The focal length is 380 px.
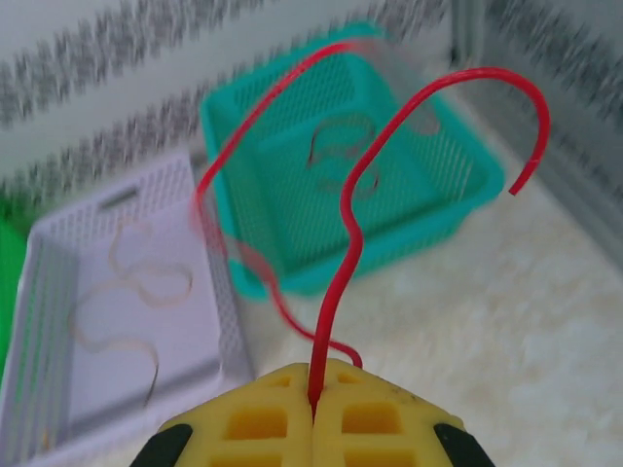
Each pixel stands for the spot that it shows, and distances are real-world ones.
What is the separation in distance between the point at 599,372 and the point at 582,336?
0.03m

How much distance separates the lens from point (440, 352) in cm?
36.7

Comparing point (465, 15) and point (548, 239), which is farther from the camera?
point (465, 15)

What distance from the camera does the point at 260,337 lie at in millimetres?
433

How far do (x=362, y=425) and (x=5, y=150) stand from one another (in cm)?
69.7

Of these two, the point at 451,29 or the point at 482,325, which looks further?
the point at 451,29

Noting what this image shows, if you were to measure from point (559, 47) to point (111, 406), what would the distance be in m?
0.66

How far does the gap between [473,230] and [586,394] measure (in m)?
0.18

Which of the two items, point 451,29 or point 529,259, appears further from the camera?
point 451,29

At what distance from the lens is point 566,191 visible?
431 millimetres

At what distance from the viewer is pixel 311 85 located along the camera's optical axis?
0.56 m

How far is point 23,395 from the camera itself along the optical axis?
0.41 metres

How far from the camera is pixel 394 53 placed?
46.5 cm

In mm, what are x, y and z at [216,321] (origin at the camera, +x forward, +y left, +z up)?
(364, 90, -80)

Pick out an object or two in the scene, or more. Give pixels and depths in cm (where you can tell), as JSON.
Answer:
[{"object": "teal basket", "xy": [458, 208], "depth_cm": 32.3}, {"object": "red cable", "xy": [341, 282]}]

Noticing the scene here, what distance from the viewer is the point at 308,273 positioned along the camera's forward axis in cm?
33.3

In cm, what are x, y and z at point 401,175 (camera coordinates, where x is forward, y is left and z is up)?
(48.8, -11.4, 7.9)

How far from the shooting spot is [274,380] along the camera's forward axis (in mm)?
81
